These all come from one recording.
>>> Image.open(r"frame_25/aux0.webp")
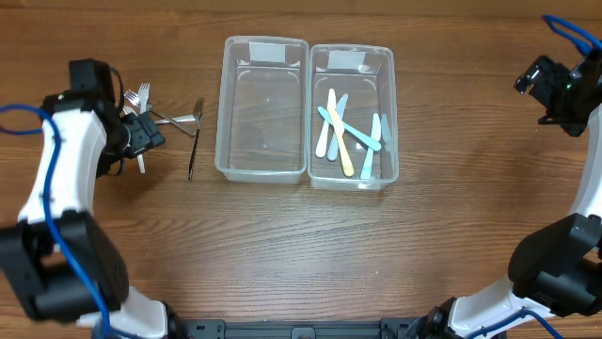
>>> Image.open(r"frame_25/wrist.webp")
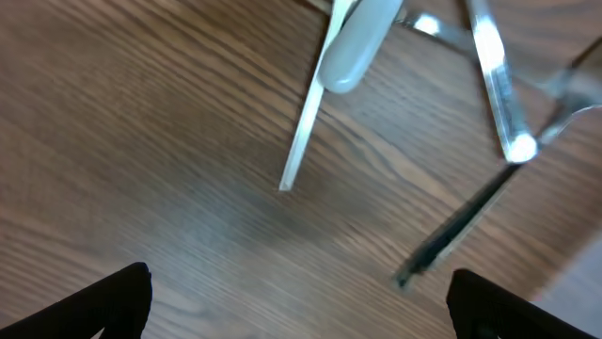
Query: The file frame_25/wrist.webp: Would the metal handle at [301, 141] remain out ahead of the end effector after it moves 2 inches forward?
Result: Yes
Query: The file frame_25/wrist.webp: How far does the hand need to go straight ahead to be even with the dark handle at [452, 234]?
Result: 3.5 inches
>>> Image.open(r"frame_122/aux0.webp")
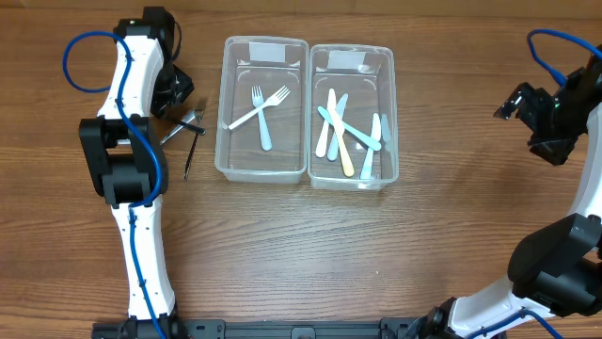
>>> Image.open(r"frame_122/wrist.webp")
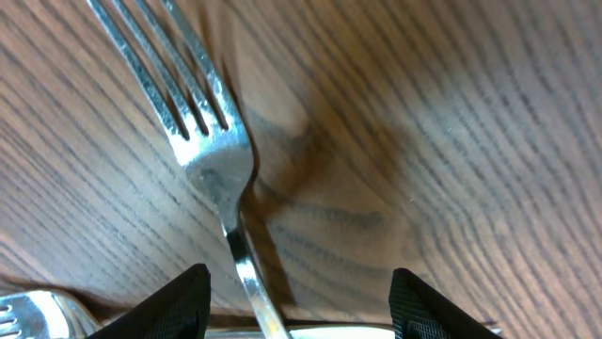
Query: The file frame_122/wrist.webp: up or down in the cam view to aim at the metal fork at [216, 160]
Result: Up
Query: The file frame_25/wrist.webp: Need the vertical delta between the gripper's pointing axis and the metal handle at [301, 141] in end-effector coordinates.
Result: Up: 0.3 inches
